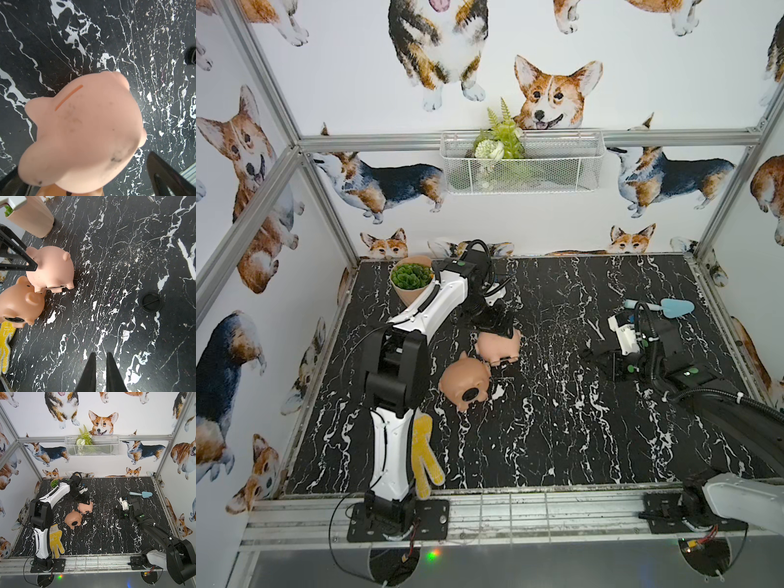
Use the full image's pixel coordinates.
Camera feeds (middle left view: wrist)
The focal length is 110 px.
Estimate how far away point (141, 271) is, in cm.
22.2
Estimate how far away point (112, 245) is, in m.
0.278
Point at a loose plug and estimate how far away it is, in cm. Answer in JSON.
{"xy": [150, 302], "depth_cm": 19.3}
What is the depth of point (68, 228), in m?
0.401
